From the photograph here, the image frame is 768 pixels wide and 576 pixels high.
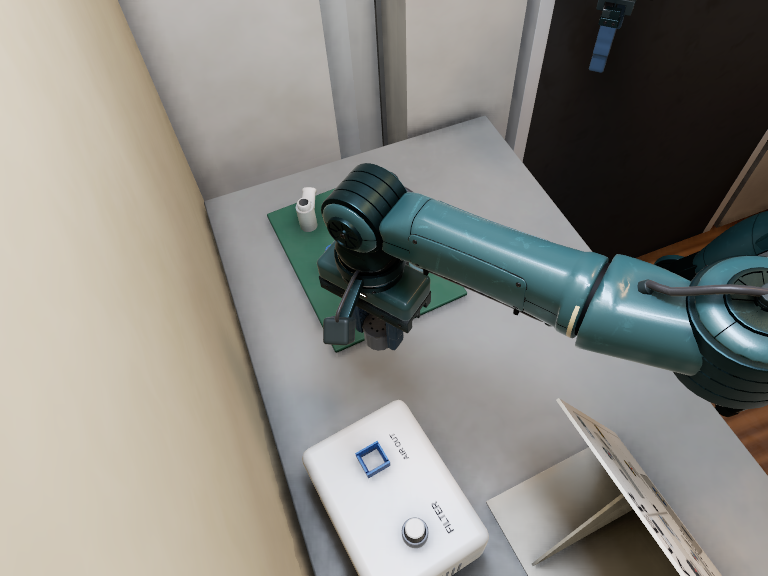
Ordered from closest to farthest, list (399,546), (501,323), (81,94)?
(81,94), (399,546), (501,323)

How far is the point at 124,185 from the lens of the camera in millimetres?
383

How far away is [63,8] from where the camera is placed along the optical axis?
0.39 metres

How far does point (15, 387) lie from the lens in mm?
148

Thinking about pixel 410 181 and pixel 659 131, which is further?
pixel 659 131

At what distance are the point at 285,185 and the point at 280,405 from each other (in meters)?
0.42

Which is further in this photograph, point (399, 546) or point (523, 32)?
point (523, 32)

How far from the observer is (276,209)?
100.4 centimetres

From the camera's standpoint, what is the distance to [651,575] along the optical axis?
655 mm

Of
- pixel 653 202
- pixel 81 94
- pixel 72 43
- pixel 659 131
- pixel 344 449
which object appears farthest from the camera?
pixel 653 202

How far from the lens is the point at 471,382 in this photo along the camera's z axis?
803mm

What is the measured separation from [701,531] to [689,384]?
38.5cm

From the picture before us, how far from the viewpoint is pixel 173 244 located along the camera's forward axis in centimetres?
51.0

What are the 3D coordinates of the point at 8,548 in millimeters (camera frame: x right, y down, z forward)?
(-79, 54, 121)

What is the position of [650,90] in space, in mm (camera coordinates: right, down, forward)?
(584, -433, 1271)

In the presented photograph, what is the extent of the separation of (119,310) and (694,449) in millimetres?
724

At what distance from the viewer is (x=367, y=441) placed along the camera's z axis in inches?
26.36

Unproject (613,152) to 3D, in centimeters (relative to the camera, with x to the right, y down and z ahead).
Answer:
(55.3, -32.6, 139.7)

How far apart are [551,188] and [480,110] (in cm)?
38.1

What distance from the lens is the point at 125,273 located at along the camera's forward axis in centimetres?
30.3

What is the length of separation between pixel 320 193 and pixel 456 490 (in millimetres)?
580

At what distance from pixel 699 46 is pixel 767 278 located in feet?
3.54

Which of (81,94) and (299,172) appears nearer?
(81,94)
